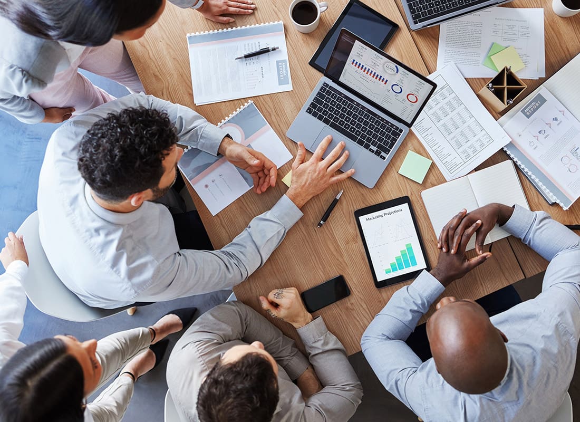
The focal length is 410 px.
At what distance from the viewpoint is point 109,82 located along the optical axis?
232cm

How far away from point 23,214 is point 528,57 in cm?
247

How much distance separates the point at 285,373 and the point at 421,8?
1319 millimetres

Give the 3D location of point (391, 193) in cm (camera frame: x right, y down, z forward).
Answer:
(34, -6, 139)

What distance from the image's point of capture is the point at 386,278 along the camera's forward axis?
1.35 metres

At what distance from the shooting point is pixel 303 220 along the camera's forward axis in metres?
1.39

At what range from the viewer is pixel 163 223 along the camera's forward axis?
1.33 m

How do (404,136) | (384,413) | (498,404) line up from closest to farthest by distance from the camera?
(498,404) → (404,136) → (384,413)

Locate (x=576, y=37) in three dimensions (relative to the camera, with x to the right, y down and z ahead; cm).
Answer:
(100, -60, 144)

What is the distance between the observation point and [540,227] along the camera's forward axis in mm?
1310

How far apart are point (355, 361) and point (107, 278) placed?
4.35 ft

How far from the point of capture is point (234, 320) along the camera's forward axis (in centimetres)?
138

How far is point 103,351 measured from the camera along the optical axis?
152cm

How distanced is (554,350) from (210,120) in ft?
4.26

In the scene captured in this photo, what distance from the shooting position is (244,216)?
4.63 feet

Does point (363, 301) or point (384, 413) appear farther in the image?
point (384, 413)

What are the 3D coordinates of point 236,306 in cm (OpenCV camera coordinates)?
(-18, 32, 139)

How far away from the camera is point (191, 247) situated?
5.68 feet

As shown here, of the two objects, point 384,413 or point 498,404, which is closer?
point 498,404

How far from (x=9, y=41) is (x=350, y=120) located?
103 centimetres

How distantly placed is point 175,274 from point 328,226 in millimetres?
513

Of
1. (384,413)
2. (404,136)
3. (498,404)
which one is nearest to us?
(498,404)
